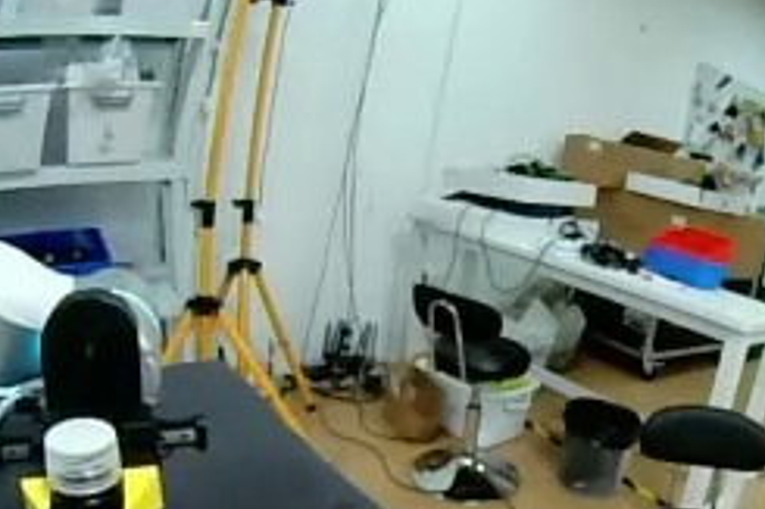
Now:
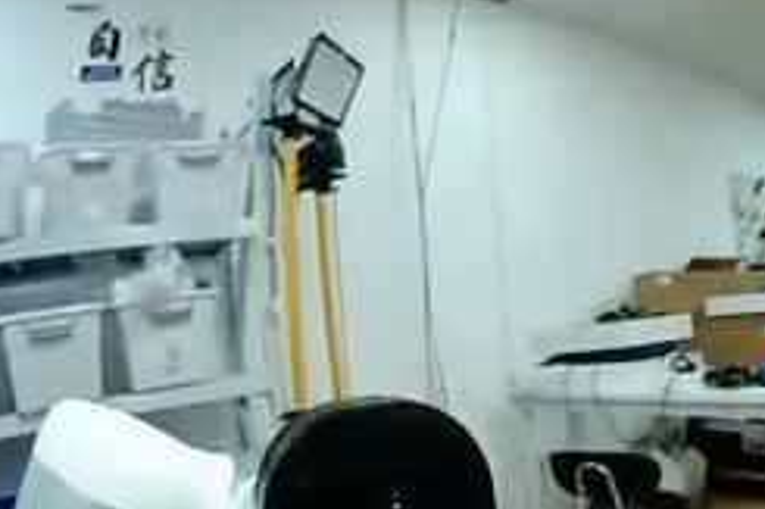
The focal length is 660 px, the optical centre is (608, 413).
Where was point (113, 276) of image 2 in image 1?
[70, 57]
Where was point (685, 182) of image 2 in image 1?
[656, 55]
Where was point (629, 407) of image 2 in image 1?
[507, 257]
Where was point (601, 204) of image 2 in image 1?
[556, 59]
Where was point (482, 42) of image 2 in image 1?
out of view
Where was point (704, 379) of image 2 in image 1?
[580, 250]
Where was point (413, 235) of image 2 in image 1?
[362, 52]
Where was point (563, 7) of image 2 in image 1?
out of view
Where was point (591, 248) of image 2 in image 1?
[533, 98]
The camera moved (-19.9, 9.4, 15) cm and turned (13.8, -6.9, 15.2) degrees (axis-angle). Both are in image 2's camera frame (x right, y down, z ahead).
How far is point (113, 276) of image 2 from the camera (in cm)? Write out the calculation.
Same point in image 1: (70, 57)
Lens distortion: too large to triangulate
Estimated depth ~ 133.9 cm
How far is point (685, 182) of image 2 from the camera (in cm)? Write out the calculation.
Same point in image 1: (656, 55)
Lens distortion: too large to triangulate
Estimated depth ~ 345.3 cm
